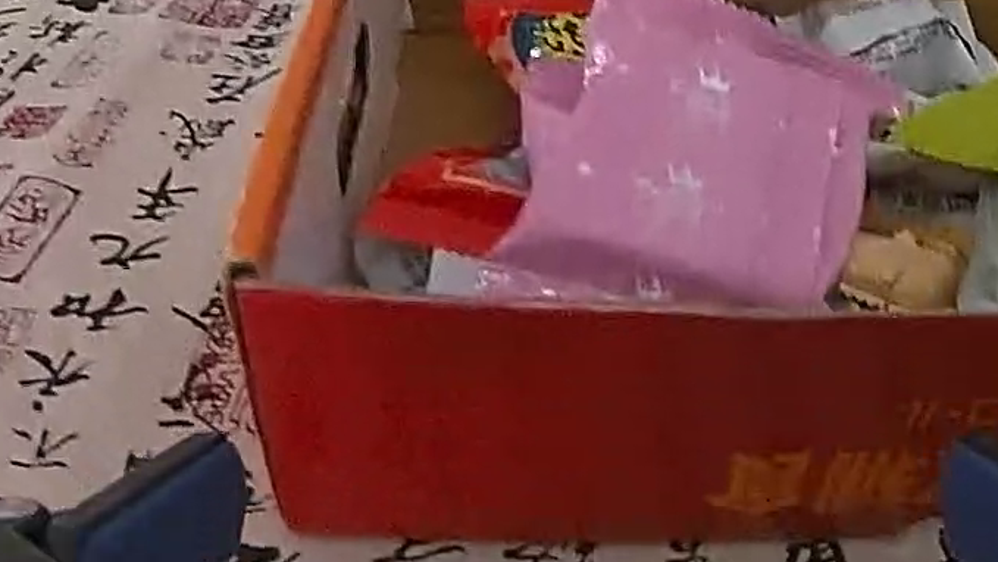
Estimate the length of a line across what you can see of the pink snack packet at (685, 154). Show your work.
Physical size ≈ 7.6 cm
Edges: (530, 101), (859, 214)
Size in the image = √((859 - 530)² + (214 - 101)²) = 348 px
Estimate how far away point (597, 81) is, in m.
0.230
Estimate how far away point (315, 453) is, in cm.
19.7
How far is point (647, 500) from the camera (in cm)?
20.8
